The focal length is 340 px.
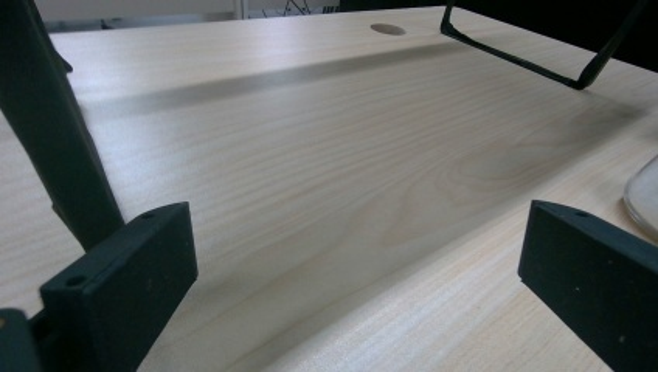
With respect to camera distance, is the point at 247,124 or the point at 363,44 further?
the point at 363,44

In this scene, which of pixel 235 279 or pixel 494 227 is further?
pixel 494 227

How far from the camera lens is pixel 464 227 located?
182 mm

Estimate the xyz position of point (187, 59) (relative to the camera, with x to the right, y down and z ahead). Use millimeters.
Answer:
(-129, -115, 304)

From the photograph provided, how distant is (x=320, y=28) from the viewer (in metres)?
0.419

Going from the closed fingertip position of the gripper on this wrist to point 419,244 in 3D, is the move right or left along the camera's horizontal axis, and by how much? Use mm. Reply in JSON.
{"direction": "right", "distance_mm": 36}

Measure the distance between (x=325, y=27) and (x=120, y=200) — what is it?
0.347 meters

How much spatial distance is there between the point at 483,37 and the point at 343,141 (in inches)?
14.27

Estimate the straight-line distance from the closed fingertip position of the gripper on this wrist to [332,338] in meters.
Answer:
0.053

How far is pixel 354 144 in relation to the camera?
0.756 ft

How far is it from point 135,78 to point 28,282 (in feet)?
0.618

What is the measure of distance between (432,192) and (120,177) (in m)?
0.175

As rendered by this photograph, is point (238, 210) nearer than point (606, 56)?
Yes

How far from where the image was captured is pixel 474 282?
6.08 inches

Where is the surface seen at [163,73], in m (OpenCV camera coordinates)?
(-0.137, -0.094, 0.278)

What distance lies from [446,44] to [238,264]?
40.4 cm

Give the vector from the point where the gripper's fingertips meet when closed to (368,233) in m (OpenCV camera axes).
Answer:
(0.010, 0.016, 0.057)

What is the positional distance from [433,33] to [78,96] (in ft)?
1.371

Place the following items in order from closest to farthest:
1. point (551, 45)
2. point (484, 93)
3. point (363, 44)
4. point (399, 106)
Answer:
point (399, 106) < point (484, 93) < point (363, 44) < point (551, 45)

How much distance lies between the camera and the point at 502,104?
30.8 cm

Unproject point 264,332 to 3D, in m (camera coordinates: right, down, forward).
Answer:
(-0.024, 0.055, 0.126)

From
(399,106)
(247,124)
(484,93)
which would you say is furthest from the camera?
(484,93)

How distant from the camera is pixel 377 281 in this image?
0.150 meters

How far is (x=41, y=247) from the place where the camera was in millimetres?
142

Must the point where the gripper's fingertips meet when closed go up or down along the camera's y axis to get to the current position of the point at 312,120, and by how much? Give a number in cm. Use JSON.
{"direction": "up", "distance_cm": 5.6}

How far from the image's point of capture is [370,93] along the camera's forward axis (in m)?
0.293

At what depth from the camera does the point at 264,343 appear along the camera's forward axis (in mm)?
123
